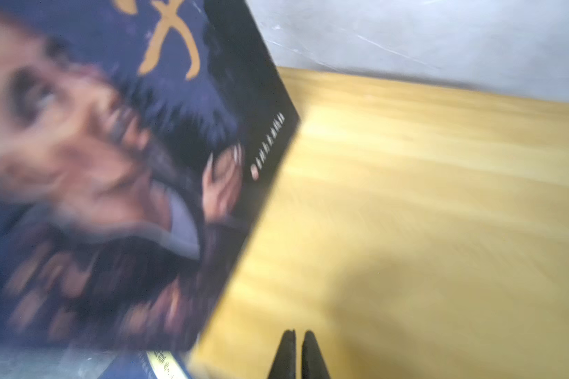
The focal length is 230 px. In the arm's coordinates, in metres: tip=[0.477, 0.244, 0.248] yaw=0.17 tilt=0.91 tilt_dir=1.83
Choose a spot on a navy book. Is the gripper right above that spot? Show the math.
Navy book: pixel (138, 116)
Going straight down, the gripper lands at: (301, 337)
Offset right in the picture ≈ -0.048 m
Offset up in the picture ≈ 0.068 m
Picture right, in the arm's axes = (cos(yaw), sin(yaw)) = (cos(0.17), sin(0.17)) = (0.986, 0.169)
Picture up, in the arm's axes = (-sin(yaw), cos(yaw)) = (-0.169, 0.986)
Move = offset right × picture right + offset up × picture up = -0.048 × (0.986, 0.169) + 0.068 × (-0.169, 0.986) = (-0.059, 0.059) m
New position = tip + move = (0.477, 0.244) + (-0.059, 0.059) = (0.418, 0.303) m
Length of the move = √((-0.059)² + 0.059²) = 0.083 m
Lined up (within 0.02 m)? 0.083 ≥ 0.02, so no
